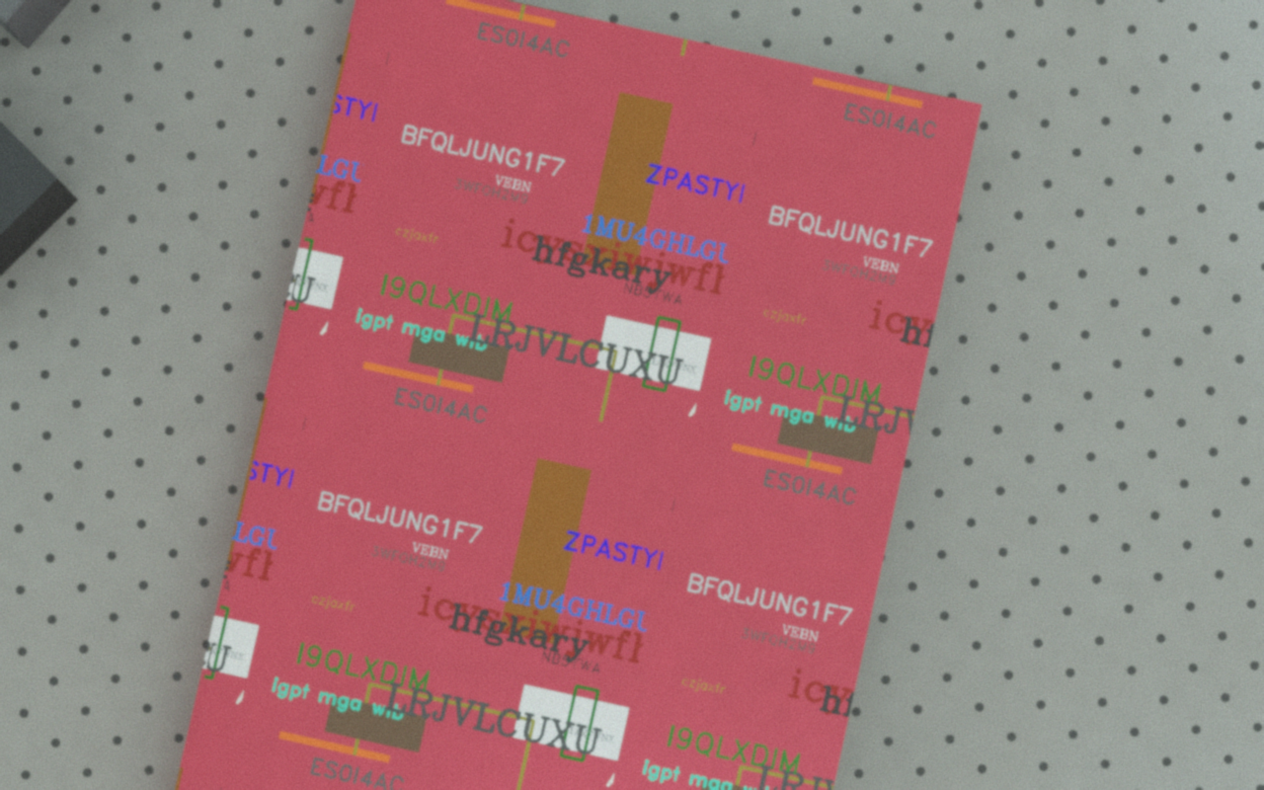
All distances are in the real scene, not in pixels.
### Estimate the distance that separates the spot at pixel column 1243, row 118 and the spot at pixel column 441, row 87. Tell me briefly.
About 21.2 centimetres, straight-line.

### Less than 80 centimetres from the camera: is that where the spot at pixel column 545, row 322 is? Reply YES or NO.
NO

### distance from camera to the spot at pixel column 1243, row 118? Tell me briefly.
Approximately 121.6 centimetres.

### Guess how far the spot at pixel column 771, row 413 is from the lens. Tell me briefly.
118.7 centimetres or so.

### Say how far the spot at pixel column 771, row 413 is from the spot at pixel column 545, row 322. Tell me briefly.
Roughly 6.3 centimetres.

